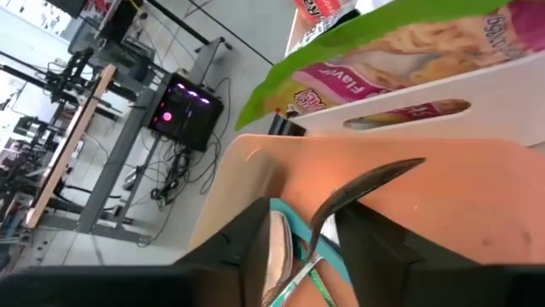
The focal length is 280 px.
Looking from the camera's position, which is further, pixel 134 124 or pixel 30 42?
pixel 30 42

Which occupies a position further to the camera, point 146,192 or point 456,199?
point 146,192

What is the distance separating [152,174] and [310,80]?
9.757 ft

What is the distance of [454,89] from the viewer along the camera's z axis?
105 millimetres

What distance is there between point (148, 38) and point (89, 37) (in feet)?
3.184

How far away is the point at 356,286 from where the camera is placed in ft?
0.277

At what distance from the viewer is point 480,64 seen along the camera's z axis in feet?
0.300

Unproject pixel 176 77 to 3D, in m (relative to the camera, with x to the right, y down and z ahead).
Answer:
(-0.762, -0.613, 2.136)

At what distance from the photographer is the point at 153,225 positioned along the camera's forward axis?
2.390m

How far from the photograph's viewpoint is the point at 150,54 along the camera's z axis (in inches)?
111.63

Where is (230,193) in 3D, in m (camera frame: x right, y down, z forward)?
(-0.035, 0.029, 0.219)

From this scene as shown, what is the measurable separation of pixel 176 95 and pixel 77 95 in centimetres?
96.7

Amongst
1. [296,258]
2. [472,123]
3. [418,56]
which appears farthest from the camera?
[296,258]

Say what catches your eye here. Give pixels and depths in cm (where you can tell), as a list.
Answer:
- teal handle (293, 230): 21.1 cm
- silver spoon (370, 181)
- teal-handled utensil (295, 284): 20.0 cm

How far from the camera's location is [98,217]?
215.2 centimetres

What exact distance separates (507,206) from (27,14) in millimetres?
4280

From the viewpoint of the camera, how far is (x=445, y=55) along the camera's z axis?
0.091m

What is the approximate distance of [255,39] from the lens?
93.73 inches
